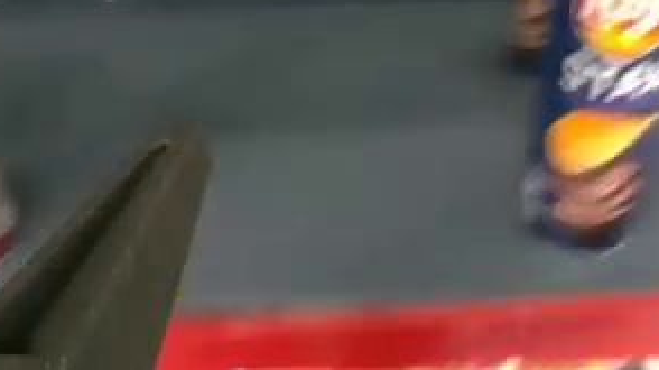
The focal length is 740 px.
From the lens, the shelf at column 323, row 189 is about 45 centimetres away.
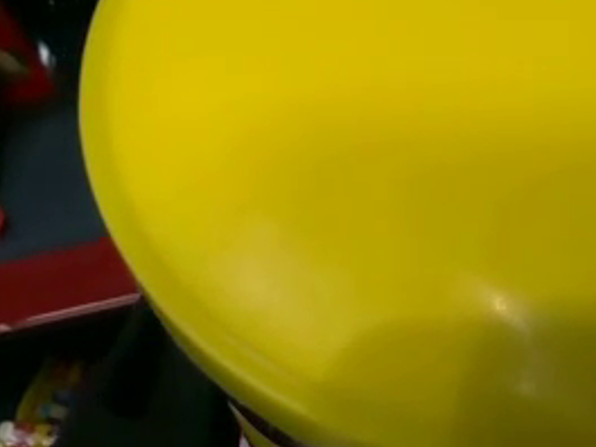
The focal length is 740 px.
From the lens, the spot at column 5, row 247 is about 44 centimetres away.
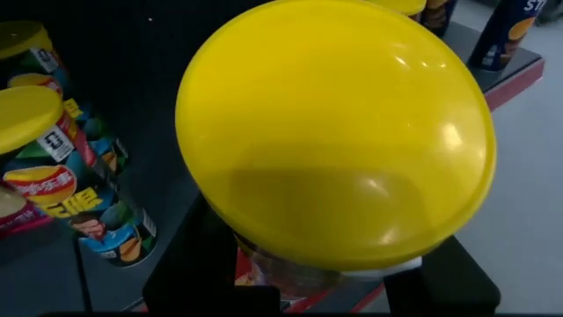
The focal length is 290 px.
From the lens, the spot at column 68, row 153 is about 21 centimetres away.
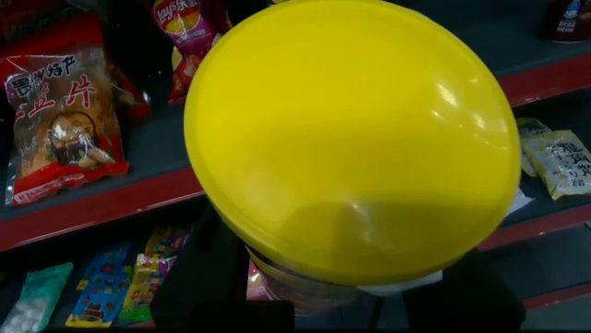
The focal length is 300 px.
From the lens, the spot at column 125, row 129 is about 50 centimetres away.
